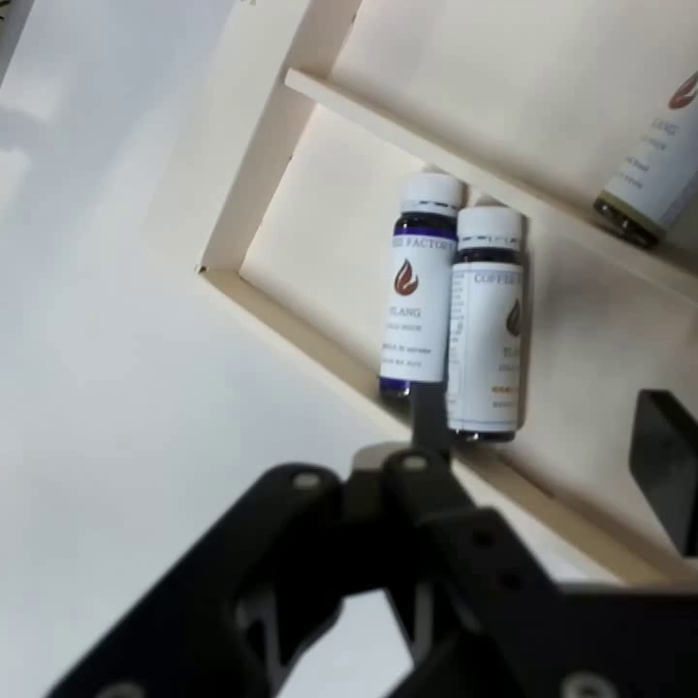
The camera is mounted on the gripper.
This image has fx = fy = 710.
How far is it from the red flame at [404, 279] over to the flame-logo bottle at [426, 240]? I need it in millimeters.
Roughly 17 mm in a straight line.
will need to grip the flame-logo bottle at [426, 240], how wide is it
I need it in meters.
0.02 m or so.
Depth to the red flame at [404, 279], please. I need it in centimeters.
It's about 26 cm away.
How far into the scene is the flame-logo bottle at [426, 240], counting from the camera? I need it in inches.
That's 10 in.
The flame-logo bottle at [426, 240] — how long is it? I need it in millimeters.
Around 83 mm long.
